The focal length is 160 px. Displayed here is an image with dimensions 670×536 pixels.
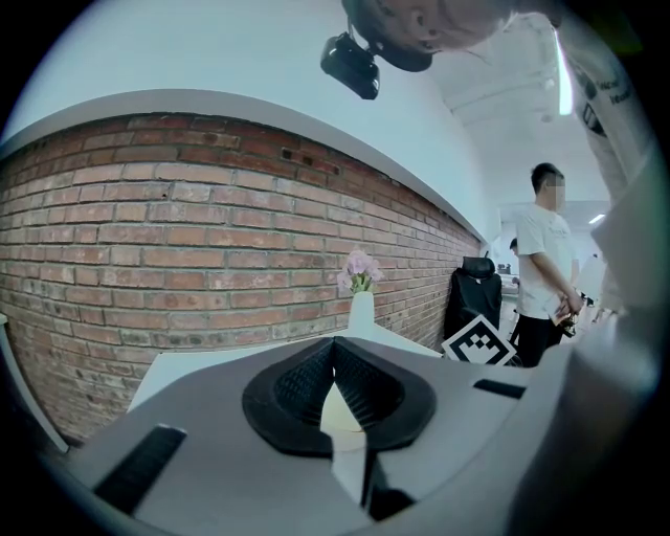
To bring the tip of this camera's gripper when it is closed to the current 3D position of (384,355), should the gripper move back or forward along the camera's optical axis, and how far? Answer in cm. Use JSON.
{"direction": "back", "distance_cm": 2.9}

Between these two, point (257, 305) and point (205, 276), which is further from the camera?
point (257, 305)

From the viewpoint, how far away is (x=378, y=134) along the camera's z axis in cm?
46.1

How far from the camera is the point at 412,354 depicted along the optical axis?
0.260 ft

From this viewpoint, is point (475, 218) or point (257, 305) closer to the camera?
point (257, 305)

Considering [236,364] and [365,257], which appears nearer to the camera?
[236,364]

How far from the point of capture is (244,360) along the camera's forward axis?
0.241ft

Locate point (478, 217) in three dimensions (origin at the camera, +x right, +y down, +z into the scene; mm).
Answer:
(1709, -569, 1440)

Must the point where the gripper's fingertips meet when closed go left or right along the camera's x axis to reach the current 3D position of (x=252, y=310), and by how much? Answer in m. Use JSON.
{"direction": "left", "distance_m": 0.248}

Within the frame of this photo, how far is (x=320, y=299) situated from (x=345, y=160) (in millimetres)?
546

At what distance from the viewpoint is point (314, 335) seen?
0.55 meters

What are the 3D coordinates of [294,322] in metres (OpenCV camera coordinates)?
(-0.132, 0.193, 0.502)

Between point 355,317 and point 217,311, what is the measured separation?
387 millimetres

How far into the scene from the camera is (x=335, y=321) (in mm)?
589

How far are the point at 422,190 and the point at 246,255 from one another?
2.810 feet

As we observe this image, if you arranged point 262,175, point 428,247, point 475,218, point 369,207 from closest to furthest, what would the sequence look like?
point 262,175 < point 369,207 < point 428,247 < point 475,218

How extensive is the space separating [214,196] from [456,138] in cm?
201.6

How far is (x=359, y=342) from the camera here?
0.10 m

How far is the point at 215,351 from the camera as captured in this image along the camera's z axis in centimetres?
36.6

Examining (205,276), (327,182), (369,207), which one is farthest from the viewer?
(369,207)

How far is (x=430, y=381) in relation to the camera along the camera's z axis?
53mm

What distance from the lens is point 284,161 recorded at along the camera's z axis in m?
0.44

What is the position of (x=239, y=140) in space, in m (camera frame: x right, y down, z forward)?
(-0.282, -0.371, 0.355)

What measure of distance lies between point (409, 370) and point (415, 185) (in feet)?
2.77

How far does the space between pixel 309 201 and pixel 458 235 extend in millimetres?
1539

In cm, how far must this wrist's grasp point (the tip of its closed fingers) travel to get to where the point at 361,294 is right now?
31.6

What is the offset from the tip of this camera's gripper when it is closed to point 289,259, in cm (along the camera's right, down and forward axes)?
(-14.7, -7.2, 36.9)
